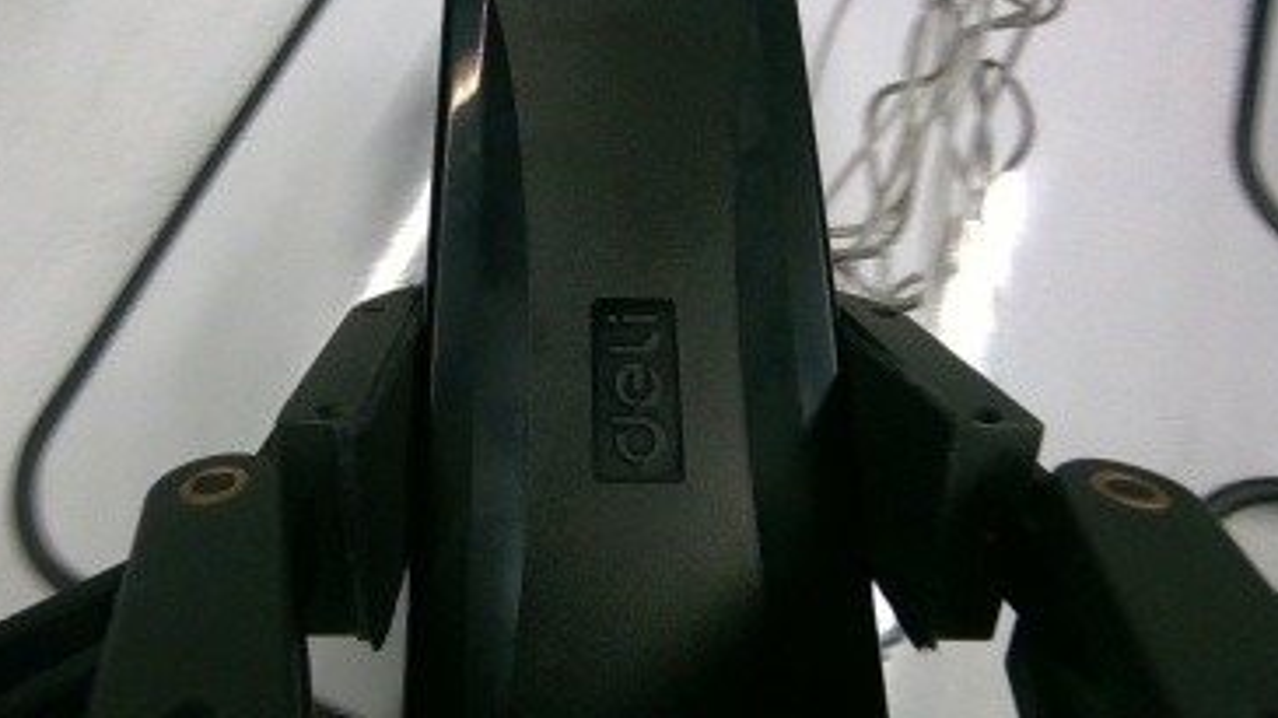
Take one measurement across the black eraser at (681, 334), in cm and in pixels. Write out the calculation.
True size ≈ 4.3 cm
Edge pixels: (428, 334), (831, 334)
Size in the image = 831 - 428 = 403 px
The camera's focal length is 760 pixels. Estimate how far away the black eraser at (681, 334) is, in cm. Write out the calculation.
Depth = focal length · true size / size in the image = 760 · 4.3 / 403 = 8.1 cm
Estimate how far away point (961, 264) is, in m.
0.123
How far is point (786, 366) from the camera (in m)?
0.079
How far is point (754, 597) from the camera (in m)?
0.072
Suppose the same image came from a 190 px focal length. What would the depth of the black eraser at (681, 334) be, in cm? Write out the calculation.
Depth = focal length · true size / size in the image = 190 · 4.3 / 403 = 2.0 cm
